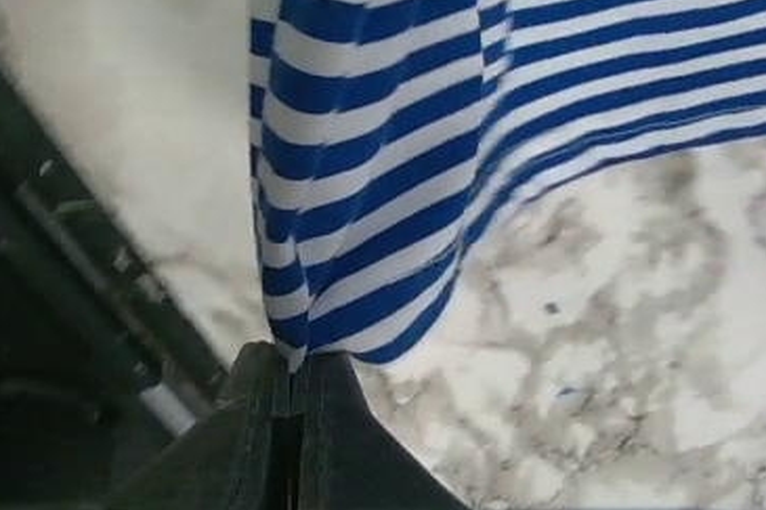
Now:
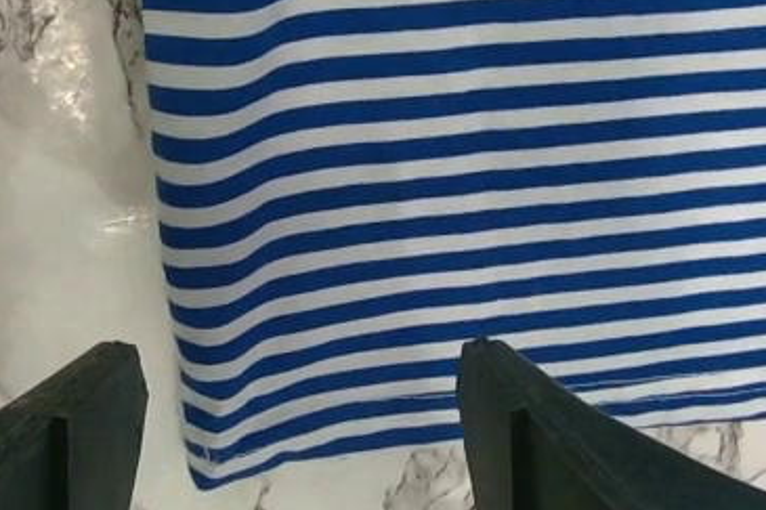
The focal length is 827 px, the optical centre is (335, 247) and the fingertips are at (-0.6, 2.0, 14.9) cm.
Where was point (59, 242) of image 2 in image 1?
[140, 60]
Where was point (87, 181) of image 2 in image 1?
[150, 1]
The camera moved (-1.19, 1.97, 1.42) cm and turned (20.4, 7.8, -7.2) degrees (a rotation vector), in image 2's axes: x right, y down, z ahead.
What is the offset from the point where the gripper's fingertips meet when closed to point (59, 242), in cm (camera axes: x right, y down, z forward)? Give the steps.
In image 1: (140, 60)
Lens distortion: small
Corrected for the turn = (140, 60) rotated by (-20.4, -7.8, 7.2) degrees = (29, 326)
Shift in y = 326 − 242 = 84 px
Pixels from centre = 326 − 247 = 79 px
Depth = (focal length × move down − pixels from centre × move ahead) / shift = (827 × 1.97 − 79 × 1.42) / 84 = (1629.19 − 112.18) / 84 = 1517.01 / 84 = 18.1 cm
Right of the camera = (x − centre x) × depth / focal length = (59 − 335) × 18.1 / 827 = -6.0 cm
Down from the camera = (y − centre y) × depth / focal length = (242 − 247) × 18.1 / 827 = -0.1 cm
Offset = (right, down, depth) − fingertips = (-6.0, -0.1, 18.1) − (-0.6, 2.0, 14.9) = (-5.4, -2.1, 3.2) cm
Between the fingers? no
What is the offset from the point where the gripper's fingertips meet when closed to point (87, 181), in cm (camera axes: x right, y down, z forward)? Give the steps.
In image 1: (150, 1)
Lens distortion: small
Corrected for the turn = (150, 1) rotated by (-20.4, -7.8, 7.2) degrees = (52, 271)
Shift in y = 271 − 181 = 90 px
Pixels from centre = 271 − 247 = 24 px
Depth = (focal length × move down − pixels from centre × move ahead) / shift = (827 × 1.97 − 24 × 1.42) / 90 = (1629.19 − 34.08) / 90 = 1595.11 / 90 = 17.7 cm
Right of the camera = (x − centre x) × depth / focal length = (87 − 335) × 17.7 / 827 = -5.3 cm
Down from the camera = (y − centre y) × depth / focal length = (181 − 247) × 17.7 / 827 = -1.4 cm
Offset = (right, down, depth) − fingertips = (-5.3, -1.4, 17.7) − (-0.6, 2.0, 14.9) = (-4.7, -3.4, 2.8) cm
Between the fingers? no
